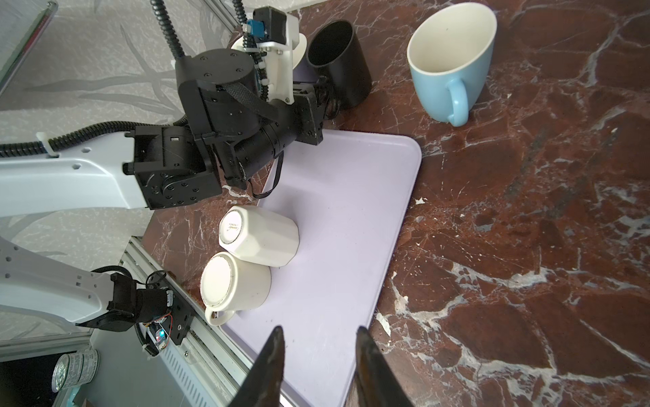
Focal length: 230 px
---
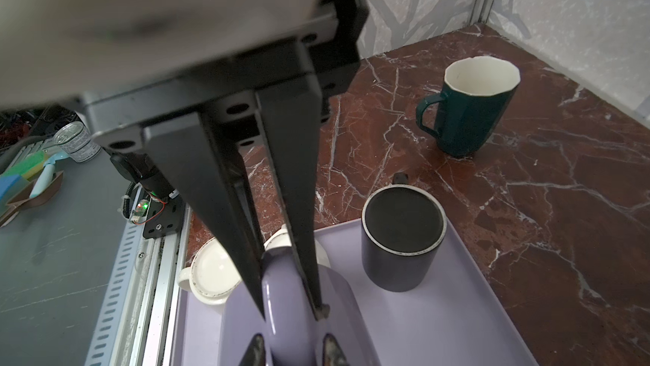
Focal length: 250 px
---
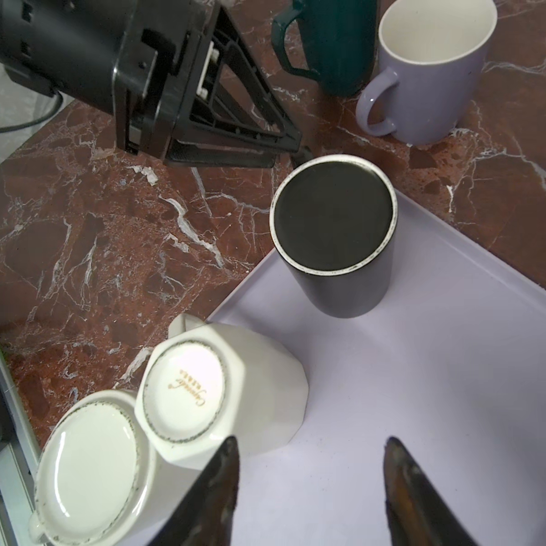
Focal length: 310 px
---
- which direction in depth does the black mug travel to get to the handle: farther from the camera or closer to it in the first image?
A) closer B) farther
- A)
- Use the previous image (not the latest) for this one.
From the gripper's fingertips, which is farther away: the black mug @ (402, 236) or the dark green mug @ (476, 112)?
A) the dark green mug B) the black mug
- A)
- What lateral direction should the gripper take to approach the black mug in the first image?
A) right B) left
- A)
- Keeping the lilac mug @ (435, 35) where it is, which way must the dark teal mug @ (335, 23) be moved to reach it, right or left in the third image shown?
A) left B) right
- B)
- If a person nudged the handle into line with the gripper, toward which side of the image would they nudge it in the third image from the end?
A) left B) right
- A)
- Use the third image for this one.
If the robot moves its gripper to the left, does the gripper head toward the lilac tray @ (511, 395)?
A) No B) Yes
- A)
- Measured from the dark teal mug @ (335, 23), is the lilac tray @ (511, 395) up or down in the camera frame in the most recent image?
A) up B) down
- B)
